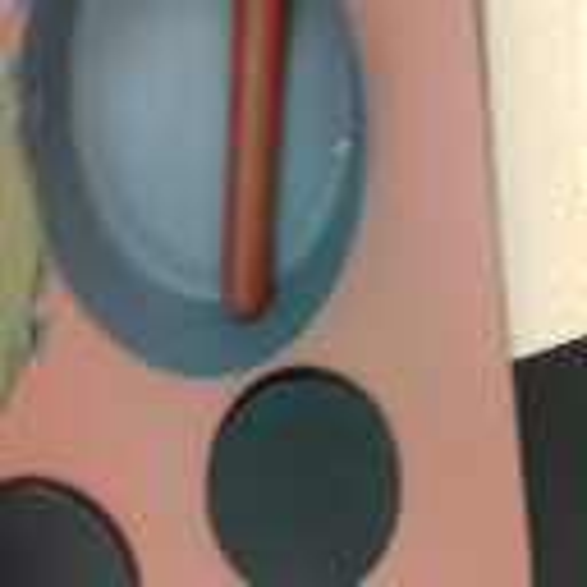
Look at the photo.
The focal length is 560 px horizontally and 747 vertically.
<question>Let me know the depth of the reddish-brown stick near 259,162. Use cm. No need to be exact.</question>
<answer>That's 29 cm.</answer>
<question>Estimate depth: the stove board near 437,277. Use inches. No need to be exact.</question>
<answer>That's 12 in.</answer>
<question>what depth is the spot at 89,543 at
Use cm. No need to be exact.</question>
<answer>I'd say 37 cm.</answer>
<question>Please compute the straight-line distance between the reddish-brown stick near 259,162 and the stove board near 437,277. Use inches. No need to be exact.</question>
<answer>It's about 4 in.</answer>
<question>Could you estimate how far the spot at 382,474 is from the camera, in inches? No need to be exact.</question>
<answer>Somewhere near 14 in.</answer>
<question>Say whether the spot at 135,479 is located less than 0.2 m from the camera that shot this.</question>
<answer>no</answer>
